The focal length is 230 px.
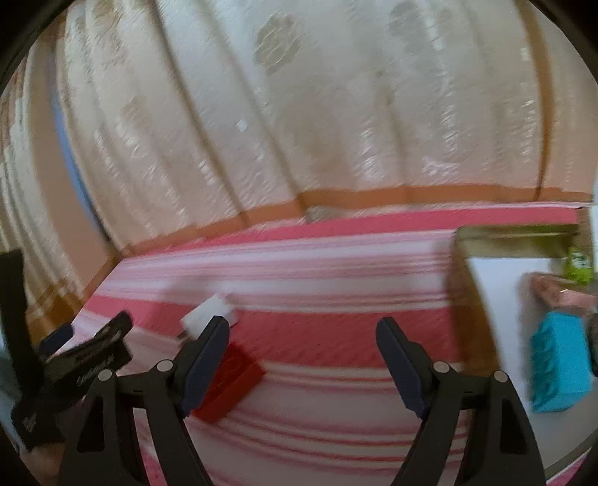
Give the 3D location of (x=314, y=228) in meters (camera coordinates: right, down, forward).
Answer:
(0.017, -0.039, 0.318)

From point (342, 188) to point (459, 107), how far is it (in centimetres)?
20.5

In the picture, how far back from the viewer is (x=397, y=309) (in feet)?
0.577

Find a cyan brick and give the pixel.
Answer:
[561, 370]

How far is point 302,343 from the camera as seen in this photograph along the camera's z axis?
17.4cm

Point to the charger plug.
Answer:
[209, 316]

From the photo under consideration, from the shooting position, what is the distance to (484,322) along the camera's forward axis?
9.3cm

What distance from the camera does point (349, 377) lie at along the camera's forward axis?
14.0cm

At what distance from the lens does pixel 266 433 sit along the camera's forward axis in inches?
4.62

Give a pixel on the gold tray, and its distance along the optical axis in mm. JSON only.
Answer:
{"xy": [471, 299], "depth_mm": 114}

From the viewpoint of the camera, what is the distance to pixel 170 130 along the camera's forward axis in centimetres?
24.8

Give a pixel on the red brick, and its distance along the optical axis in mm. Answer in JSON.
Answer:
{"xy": [232, 385], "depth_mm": 132}

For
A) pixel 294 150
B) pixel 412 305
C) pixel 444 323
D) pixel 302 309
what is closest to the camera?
pixel 444 323

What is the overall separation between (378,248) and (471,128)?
0.214 m

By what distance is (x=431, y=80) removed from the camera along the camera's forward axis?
0.598 ft

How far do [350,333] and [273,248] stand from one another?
0.165 metres

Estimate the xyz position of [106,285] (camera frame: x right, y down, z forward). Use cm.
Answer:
(-42.8, 6.1, 36.4)

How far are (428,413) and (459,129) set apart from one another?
31.3cm

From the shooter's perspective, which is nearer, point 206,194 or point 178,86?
point 178,86

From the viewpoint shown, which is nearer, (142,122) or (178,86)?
(178,86)

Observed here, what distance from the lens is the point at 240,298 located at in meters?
0.236
